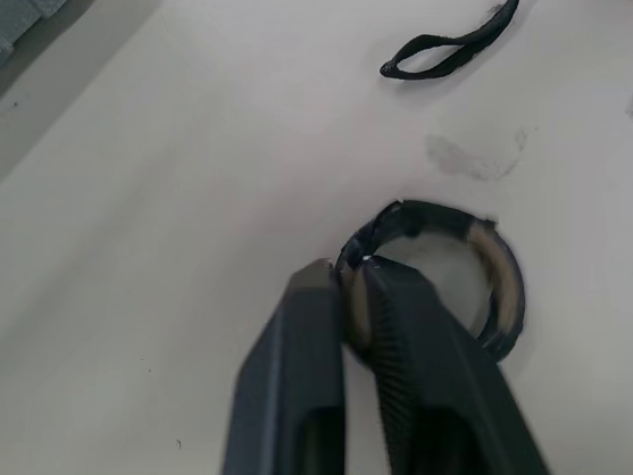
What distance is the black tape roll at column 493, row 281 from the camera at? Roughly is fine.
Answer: roughly 99 mm
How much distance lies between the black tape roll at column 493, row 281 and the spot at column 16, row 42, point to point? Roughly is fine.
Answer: roughly 155 mm
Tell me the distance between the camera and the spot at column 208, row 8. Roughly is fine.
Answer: roughly 134 mm
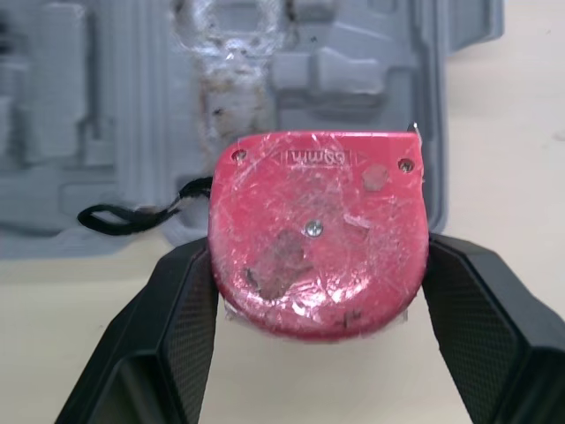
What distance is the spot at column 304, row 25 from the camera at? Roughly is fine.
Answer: roughly 152 mm
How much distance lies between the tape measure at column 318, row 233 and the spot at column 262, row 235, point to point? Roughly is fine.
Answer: roughly 14 mm
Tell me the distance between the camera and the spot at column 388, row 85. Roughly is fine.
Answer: roughly 155 mm
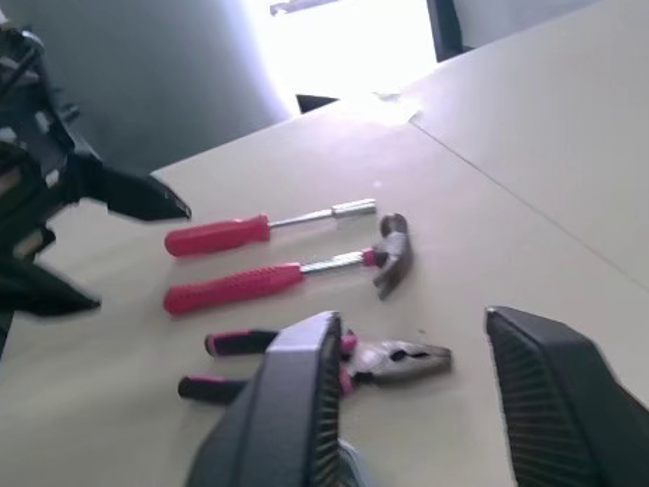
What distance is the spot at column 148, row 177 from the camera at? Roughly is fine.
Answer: roughly 297 mm
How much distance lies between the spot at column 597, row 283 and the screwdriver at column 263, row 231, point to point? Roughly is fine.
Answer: roughly 249 mm
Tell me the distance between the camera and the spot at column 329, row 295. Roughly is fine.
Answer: roughly 366 mm
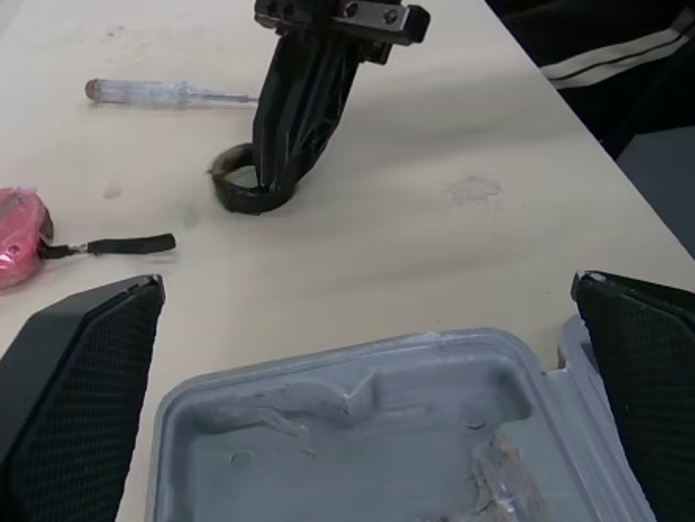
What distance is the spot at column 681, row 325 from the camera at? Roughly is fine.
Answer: roughly 76 mm
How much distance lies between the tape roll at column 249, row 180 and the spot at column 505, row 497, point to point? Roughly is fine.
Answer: roughly 199 mm
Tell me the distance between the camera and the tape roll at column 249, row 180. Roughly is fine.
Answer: roughly 317 mm
